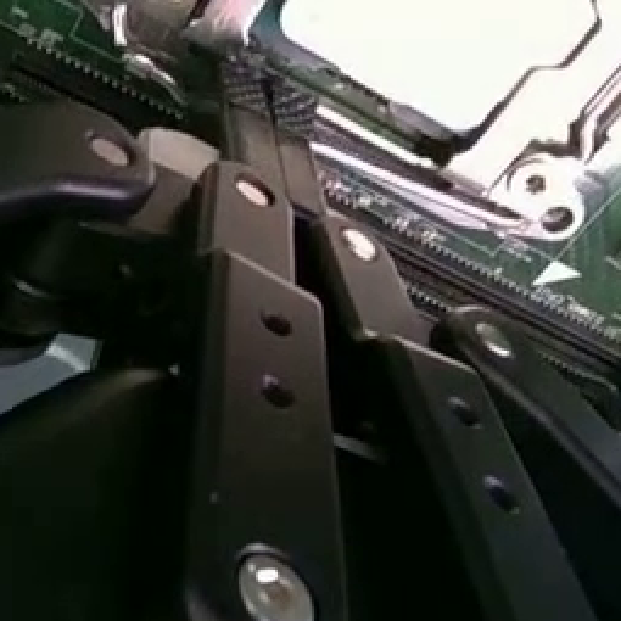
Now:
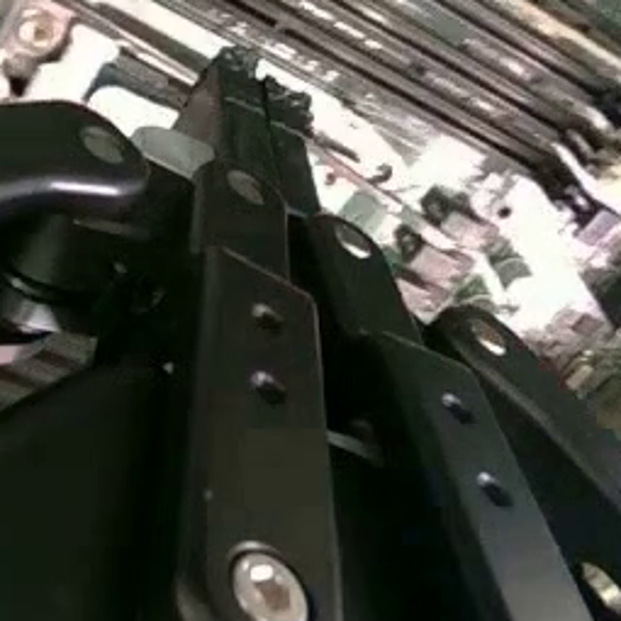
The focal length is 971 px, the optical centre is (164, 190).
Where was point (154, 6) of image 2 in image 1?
out of view
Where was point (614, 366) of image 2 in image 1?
out of view
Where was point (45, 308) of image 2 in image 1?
moved
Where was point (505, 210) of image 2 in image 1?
out of view
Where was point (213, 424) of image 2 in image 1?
on the gripper
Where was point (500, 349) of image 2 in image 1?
on the gripper
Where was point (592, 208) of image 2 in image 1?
out of view
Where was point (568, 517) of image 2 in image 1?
on the gripper
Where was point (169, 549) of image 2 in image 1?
on the gripper
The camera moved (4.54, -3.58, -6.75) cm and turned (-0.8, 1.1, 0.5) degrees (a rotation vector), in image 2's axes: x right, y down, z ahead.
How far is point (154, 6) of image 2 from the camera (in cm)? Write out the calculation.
In image 1: out of view, so can't triangulate
Depth ≈ 19.1 cm
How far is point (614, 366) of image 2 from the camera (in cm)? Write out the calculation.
In image 1: out of view, so can't triangulate
Depth ≈ 24.7 cm
